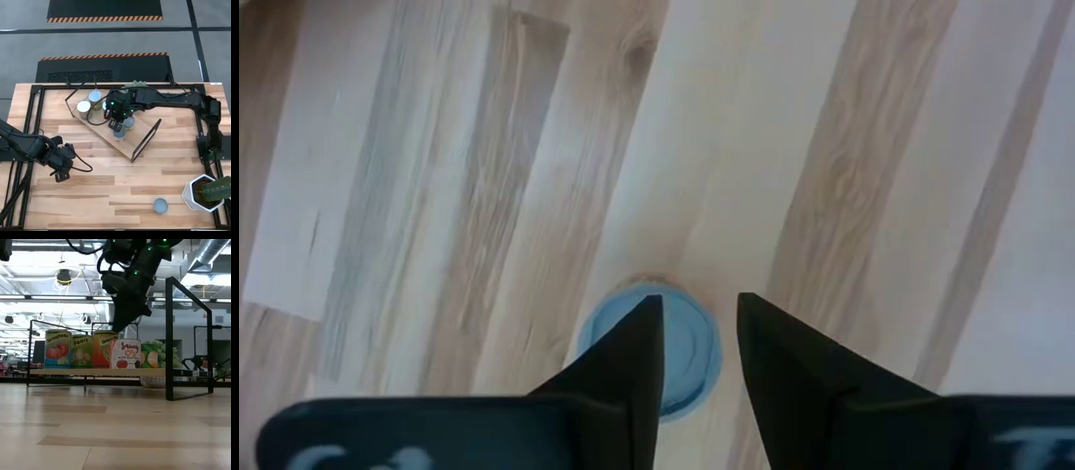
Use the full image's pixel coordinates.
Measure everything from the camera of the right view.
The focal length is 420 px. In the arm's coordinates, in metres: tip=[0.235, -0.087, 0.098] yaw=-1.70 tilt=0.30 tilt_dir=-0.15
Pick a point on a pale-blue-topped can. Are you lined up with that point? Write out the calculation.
Pale-blue-topped can: pixel (680, 350)
Going straight down, the gripper lands at: (680, 265)
Offset right in the picture ~ -0.001 m
Offset up in the picture ~ -0.037 m
Picture right, in the arm's axes = (cos(yaw), sin(yaw)) = (cos(-1.70), sin(-1.70)) = (-0.129, -0.992)
Picture up, in the arm's axes = (-sin(yaw), cos(yaw)) = (0.992, -0.129)
Move = offset right * picture right + offset up * picture up = -0.001 * (-0.129, -0.992) + (-0.037) * (0.992, -0.129) = (-0.037, 0.006) m
New position = tip + move = (0.235, -0.087) + (-0.037, 0.006) = (0.198, -0.081) m
Length of the move = sqrt((-0.037)**2 + 0.006**2) = 0.037 m
Lined up (within 0.02 m)? 0.037 >= 0.02, so no
